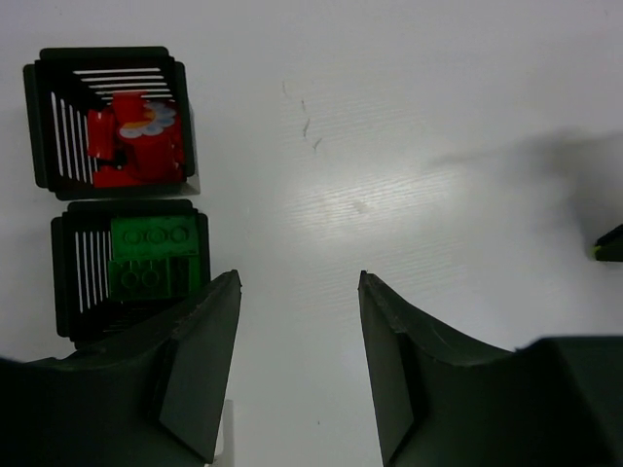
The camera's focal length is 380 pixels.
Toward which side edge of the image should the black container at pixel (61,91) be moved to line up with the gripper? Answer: Right
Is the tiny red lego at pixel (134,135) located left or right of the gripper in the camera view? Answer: Left
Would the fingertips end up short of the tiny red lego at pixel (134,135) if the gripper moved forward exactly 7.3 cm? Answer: Yes
